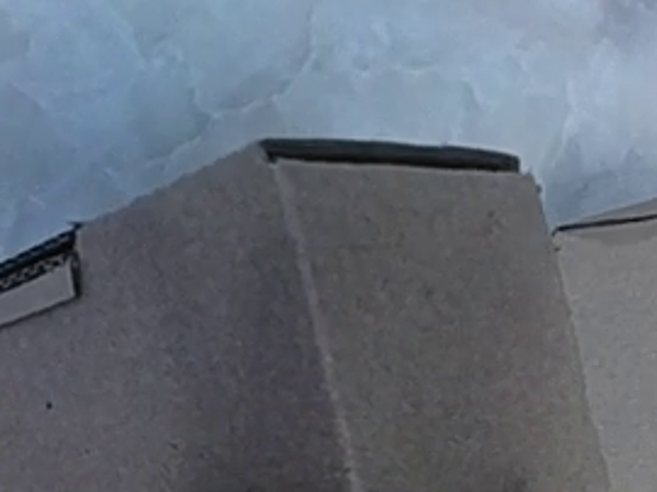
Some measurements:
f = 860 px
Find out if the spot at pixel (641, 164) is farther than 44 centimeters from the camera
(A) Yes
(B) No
B
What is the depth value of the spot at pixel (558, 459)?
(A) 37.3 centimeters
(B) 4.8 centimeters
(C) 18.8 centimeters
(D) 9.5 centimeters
D
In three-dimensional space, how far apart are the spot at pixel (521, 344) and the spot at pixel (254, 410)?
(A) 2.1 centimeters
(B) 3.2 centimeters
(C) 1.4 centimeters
B
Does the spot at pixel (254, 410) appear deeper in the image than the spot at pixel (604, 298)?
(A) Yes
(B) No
B
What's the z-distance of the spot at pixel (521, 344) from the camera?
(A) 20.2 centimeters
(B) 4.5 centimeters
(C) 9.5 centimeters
C
